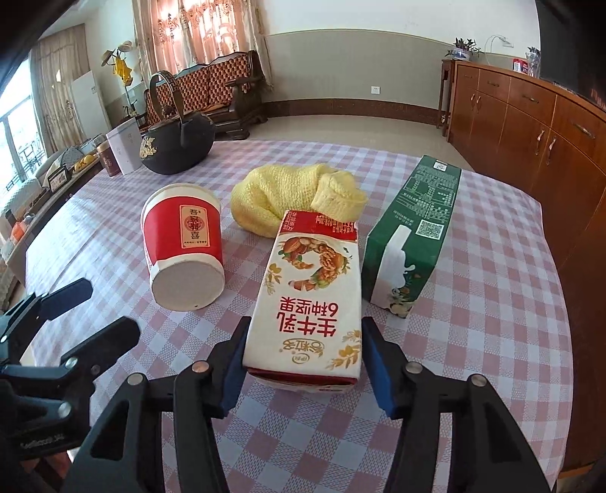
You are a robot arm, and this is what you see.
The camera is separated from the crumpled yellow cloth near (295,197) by 15.8cm.
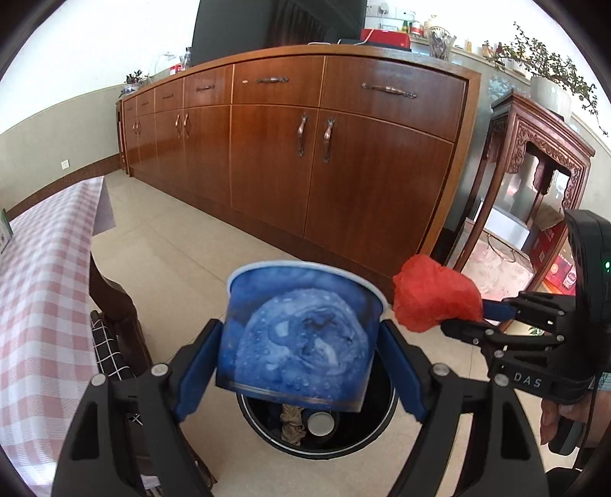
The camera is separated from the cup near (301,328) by 7.9cm.
